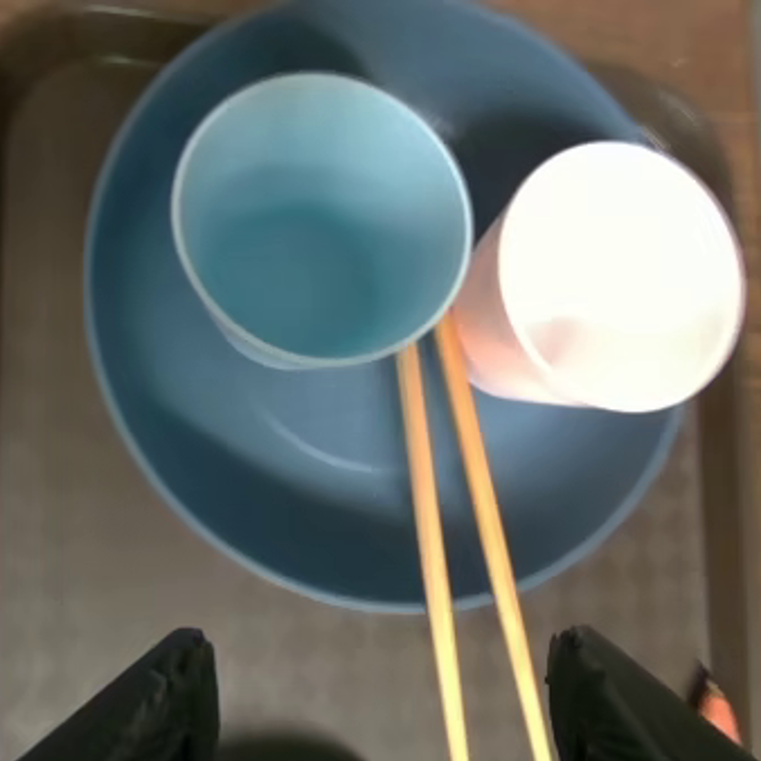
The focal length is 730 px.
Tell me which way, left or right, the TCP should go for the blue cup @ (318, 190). left
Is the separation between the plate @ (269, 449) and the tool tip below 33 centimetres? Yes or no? yes
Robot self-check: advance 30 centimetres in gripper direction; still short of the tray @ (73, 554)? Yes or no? no
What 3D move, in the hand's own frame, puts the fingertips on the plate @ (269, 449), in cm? left: 3.8 centimetres, down: 5.5 centimetres, forward: 15.6 centimetres
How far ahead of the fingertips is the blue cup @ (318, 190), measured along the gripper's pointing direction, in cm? around 15.9 centimetres
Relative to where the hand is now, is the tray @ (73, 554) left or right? left
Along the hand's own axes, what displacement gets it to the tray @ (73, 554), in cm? left: 10.1 centimetres, down: 8.0 centimetres, forward: 12.7 centimetres
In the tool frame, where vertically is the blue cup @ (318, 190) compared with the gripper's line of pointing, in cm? up: 3.3 centimetres
